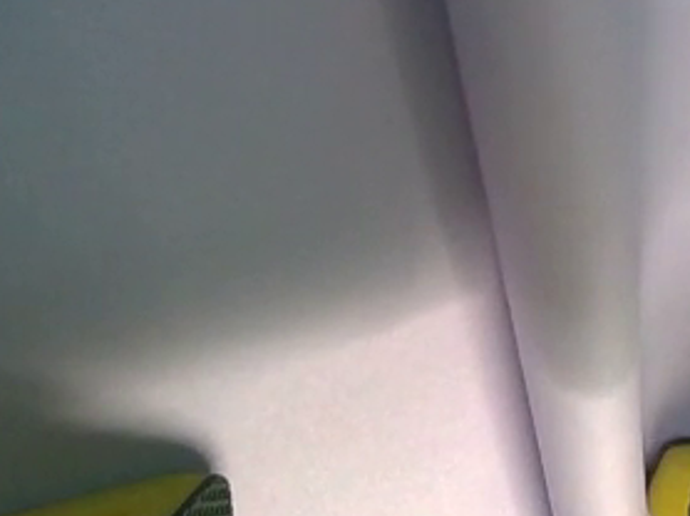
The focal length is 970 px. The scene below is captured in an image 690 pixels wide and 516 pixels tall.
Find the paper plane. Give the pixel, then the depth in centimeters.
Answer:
[142,68], 7.1 centimeters

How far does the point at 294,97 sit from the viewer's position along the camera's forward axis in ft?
0.261

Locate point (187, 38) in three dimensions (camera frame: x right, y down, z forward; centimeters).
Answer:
(-1.2, -1.6, 7.2)

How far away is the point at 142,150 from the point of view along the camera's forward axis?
0.244 ft

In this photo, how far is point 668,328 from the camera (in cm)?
12.8

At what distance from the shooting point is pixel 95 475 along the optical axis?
87mm

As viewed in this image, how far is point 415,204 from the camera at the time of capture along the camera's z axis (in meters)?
0.093

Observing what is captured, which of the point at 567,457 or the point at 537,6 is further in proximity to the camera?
the point at 567,457

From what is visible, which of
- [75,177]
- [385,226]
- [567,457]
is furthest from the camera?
[567,457]

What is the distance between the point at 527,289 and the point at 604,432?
0.081 ft

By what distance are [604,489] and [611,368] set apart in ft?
0.071

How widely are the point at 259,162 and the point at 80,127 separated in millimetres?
16

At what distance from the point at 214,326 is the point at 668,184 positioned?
59 millimetres

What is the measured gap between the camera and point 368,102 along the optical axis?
8.4 centimetres

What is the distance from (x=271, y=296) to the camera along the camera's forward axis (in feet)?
0.291

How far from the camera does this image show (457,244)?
0.100m

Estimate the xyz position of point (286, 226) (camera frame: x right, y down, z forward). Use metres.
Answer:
(-0.005, -0.003, 0.086)

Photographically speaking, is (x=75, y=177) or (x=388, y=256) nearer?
(x=75, y=177)
